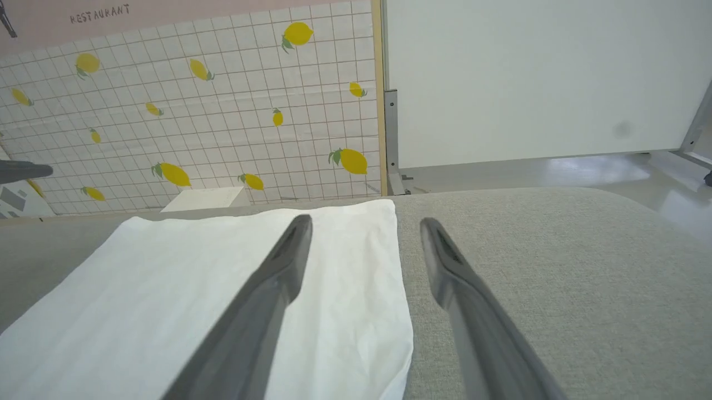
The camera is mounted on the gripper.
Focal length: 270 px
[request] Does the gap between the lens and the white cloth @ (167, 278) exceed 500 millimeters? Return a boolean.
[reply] False
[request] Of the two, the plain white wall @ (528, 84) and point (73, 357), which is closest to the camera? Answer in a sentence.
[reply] Between point (73, 357) and the plain white wall @ (528, 84), the nearer to the camera turns out to be point (73, 357).
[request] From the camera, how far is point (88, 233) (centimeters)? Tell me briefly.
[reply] The range from the camera to point (88, 233) is 35.5 centimeters.
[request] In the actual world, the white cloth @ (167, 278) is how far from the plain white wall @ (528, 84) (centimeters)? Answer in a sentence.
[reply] The real-world distance between the white cloth @ (167, 278) and the plain white wall @ (528, 84) is approximately 106.6 centimeters.
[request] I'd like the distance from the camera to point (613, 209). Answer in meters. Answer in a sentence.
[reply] Seen from the camera, point (613, 209) lies at a depth of 0.307 meters.
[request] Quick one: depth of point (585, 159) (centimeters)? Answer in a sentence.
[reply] Seen from the camera, point (585, 159) lies at a depth of 114.0 centimeters.
